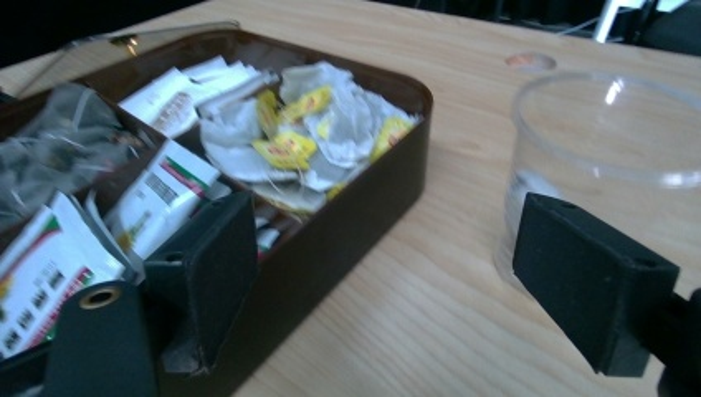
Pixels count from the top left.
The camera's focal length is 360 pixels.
Query: camera to the point at (308, 123) longer than camera to the point at (382, 286)? Return a boolean.
Result: True
Query: Depth order question: does the point at (478, 32) come after the point at (131, 146) going away from the camera? Return a boolean.
Result: True
Query: Tell me the distance from the camera to the point at (559, 245).
Result: Around 81 mm
Query: what depth is the point at (500, 146) at
Result: Around 273 mm
Query: What depth would a depth sensor at the camera report for the point at (596, 32)?
Result: Around 1524 mm
